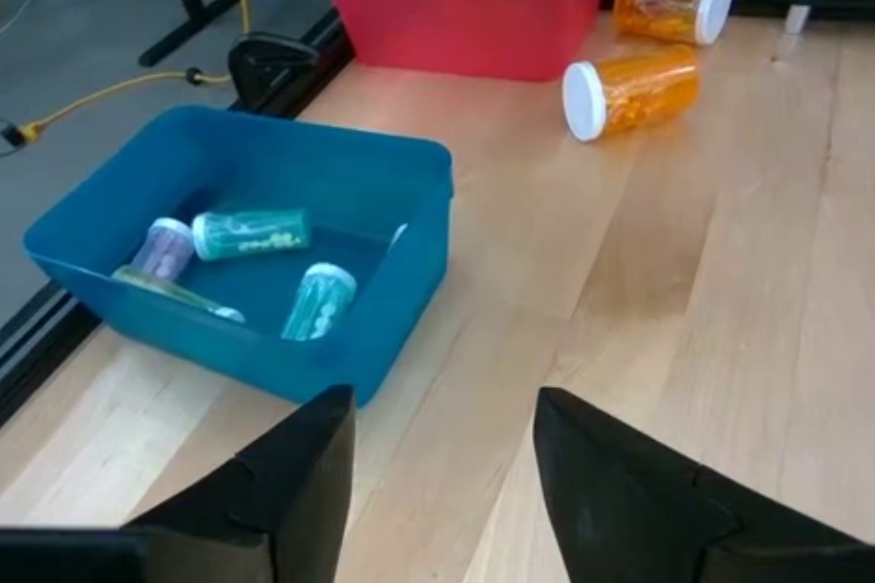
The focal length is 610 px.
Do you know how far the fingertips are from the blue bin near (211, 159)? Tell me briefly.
About 11.9 inches.
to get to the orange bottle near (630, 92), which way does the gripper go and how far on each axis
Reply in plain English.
5.0 inches to the right, 2.3 inches up and 10.9 inches forward to reach the orange bottle near (630, 92).
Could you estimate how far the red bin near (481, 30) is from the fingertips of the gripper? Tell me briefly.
About 14.6 inches.
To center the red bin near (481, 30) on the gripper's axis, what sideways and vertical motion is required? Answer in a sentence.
The in-plane displacement from the gripper axis to the red bin near (481, 30) amounts to 1.9 inches to the right and 3.8 inches up.
